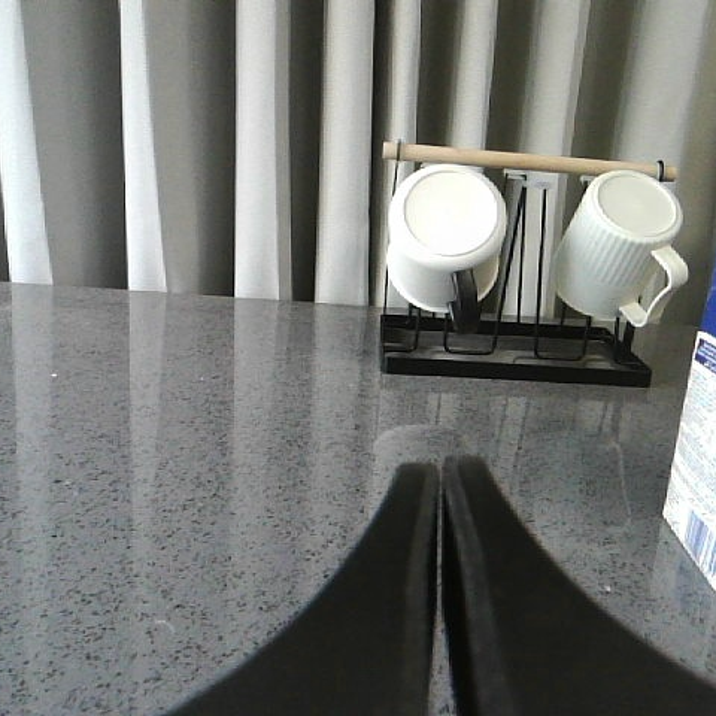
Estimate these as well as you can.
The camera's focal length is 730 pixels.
> Teleop here, how wide is the cup at column 627, row 220 so I can set the jaws? A rough figure will do.
Roughly 10 cm
